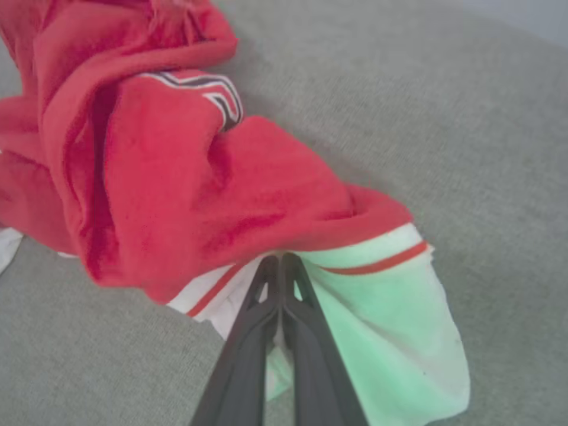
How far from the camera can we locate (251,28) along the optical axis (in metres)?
0.214

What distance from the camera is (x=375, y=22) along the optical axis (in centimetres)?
20.9

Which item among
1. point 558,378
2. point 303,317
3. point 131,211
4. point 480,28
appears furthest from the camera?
point 480,28

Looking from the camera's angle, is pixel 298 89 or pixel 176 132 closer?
pixel 176 132

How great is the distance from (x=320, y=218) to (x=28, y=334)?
0.691ft

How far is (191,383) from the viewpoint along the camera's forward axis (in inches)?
6.15

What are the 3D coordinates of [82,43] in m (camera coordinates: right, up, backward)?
(-0.100, 0.085, -0.138)

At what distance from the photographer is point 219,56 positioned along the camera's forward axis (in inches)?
6.42

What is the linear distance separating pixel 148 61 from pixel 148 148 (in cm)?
5.5

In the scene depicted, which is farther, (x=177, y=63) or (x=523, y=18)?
(x=523, y=18)

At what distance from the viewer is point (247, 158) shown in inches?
4.21

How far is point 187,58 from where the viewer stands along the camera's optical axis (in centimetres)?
14.8

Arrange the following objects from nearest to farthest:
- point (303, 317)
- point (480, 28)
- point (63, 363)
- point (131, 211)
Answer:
point (303, 317), point (131, 211), point (63, 363), point (480, 28)

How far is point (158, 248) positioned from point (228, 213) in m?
0.026

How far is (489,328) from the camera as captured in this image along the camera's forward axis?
144mm

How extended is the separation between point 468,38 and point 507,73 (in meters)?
0.037

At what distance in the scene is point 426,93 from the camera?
0.184 meters

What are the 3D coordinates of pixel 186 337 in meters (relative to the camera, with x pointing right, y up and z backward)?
(-0.055, -0.070, -0.161)

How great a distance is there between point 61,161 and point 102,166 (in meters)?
0.014

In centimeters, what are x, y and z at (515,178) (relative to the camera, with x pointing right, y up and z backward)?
(12.8, 1.9, -16.4)

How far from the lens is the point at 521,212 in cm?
15.8

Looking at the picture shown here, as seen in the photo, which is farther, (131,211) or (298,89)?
(298,89)

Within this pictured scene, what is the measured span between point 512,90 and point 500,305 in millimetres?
132
